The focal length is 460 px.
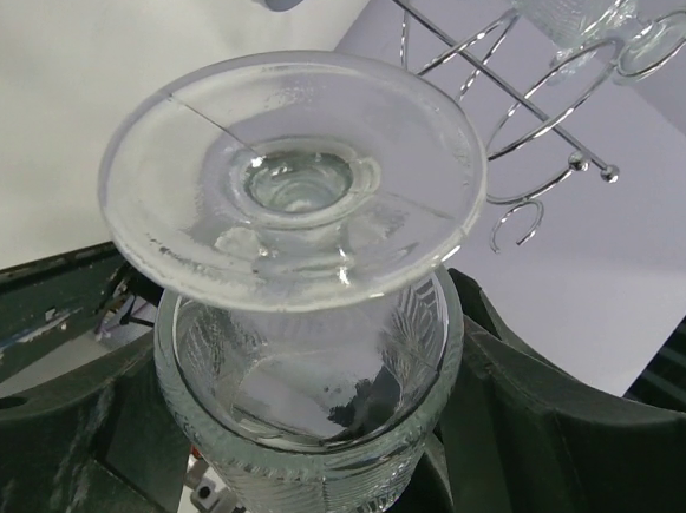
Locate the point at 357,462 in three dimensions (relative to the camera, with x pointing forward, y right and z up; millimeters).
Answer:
(92, 3, -41)

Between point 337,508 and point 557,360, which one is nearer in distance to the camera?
point 337,508

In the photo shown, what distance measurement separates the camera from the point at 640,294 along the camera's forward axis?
0.973 metres

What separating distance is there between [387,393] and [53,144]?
228mm

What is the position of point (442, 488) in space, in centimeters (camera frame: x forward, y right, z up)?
(19.0, 4.1, -9.6)

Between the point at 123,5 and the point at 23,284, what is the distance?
0.709 ft

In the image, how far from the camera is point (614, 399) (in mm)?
69

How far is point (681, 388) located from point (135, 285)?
8.712 feet

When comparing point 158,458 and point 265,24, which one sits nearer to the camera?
point 158,458

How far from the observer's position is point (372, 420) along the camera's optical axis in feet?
0.334

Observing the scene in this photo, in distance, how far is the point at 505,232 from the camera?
94.2cm

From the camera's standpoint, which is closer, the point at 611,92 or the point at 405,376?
the point at 405,376

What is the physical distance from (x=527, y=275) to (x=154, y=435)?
965 mm

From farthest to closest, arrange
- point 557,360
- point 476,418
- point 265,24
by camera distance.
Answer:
point 557,360, point 265,24, point 476,418

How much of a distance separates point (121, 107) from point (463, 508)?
11.02 inches

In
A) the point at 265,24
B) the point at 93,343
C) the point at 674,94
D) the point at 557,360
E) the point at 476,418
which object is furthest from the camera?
the point at 557,360

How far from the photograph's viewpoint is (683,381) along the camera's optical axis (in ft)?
7.448

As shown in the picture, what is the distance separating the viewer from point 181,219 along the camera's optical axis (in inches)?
3.19

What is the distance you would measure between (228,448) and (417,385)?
0.139ft

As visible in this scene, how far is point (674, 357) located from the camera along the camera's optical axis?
2.273 m

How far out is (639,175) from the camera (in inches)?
36.75

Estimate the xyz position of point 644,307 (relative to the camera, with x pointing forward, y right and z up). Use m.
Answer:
(0.979, 0.648, -0.109)

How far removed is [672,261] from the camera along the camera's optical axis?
3.173ft
